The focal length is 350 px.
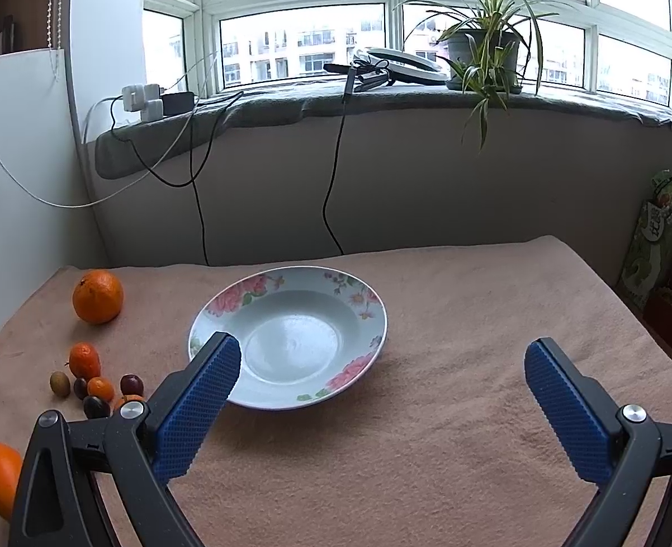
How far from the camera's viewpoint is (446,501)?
0.17 meters

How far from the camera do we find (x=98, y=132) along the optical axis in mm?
528

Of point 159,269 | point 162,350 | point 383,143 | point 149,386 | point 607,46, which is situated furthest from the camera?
point 607,46

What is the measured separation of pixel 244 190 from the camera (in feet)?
1.76

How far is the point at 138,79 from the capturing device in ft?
2.17

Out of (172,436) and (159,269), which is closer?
(172,436)

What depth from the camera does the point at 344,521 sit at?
0.569 ft

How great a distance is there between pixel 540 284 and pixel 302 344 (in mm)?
268

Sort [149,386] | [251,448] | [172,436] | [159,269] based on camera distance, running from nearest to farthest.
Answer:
[172,436], [251,448], [149,386], [159,269]

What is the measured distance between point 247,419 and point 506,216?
1.758ft

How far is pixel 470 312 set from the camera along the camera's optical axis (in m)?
0.33

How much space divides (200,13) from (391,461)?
1396mm

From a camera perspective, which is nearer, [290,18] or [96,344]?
[96,344]

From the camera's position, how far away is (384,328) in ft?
0.91

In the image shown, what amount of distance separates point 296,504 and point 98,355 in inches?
10.02

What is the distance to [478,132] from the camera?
0.49 meters

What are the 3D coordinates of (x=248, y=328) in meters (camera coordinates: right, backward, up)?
(-0.087, -0.330, -0.054)

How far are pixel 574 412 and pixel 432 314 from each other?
26.7cm

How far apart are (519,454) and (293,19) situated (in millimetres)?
1374

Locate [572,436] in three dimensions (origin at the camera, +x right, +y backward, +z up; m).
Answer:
(0.058, -0.066, -0.044)

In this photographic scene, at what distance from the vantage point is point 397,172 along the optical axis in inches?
20.51

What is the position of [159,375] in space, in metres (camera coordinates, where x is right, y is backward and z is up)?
(-0.171, -0.291, -0.100)

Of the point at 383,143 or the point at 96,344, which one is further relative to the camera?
the point at 383,143
